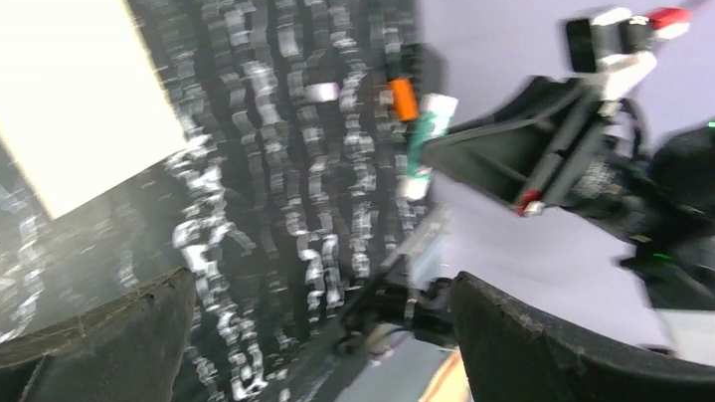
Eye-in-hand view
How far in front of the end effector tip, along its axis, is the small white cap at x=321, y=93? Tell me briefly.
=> Approximately 0.349 meters.
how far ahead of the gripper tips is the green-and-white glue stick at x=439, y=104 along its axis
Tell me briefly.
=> Roughly 0.175 meters.
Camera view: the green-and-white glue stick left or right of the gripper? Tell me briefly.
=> I'd say right.
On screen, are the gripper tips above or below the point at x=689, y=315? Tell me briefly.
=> In the photo, the gripper tips are above the point at x=689, y=315.
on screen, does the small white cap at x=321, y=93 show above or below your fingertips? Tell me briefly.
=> The small white cap at x=321, y=93 appears above the fingertips in the camera image.
